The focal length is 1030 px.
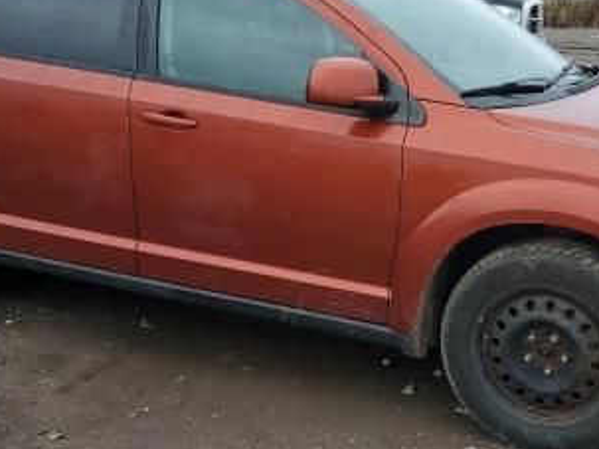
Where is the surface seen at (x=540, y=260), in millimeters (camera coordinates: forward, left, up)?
(3525, -827, -121)

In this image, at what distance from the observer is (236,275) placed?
4.08m

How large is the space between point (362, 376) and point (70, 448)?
4.14ft

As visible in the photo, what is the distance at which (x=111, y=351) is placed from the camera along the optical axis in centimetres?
465

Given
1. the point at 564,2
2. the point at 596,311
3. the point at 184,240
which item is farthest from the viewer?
the point at 564,2

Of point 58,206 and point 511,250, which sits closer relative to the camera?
point 511,250

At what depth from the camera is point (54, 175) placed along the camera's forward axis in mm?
4406

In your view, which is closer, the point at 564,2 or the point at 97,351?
the point at 97,351

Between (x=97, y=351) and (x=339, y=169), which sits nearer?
(x=339, y=169)

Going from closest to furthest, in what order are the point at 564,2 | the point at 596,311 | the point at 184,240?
the point at 596,311, the point at 184,240, the point at 564,2

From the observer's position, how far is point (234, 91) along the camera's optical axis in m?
3.99

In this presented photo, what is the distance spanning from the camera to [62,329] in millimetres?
4907

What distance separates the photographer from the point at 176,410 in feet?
13.4

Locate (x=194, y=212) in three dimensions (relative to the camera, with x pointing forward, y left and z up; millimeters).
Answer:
(4104, 416, 48)

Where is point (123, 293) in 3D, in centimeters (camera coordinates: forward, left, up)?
(534, 90, -35)

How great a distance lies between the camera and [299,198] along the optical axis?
12.7ft

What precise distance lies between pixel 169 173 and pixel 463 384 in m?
1.41

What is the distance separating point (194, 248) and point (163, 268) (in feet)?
0.60

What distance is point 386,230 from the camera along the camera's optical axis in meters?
3.75

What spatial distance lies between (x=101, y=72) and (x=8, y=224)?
847mm

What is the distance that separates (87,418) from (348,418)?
3.28ft

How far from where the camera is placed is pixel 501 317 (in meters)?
3.67

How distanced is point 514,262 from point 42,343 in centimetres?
228
